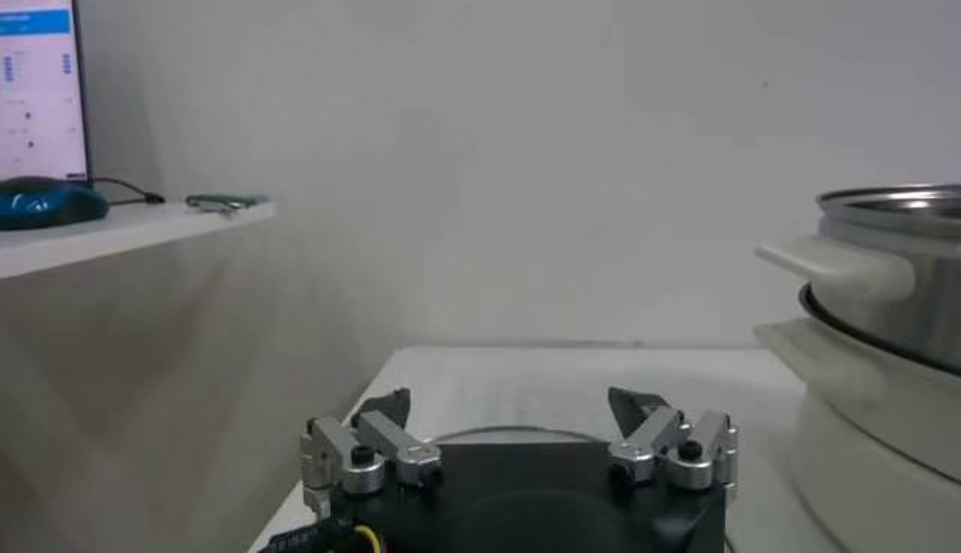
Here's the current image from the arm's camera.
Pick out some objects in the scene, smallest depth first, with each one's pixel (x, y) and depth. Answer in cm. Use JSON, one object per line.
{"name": "white steamer pot", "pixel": [910, 407], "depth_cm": 25.3}
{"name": "blue computer mouse", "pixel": [26, 203], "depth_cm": 37.2}
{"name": "computer monitor", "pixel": [42, 122], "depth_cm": 61.5}

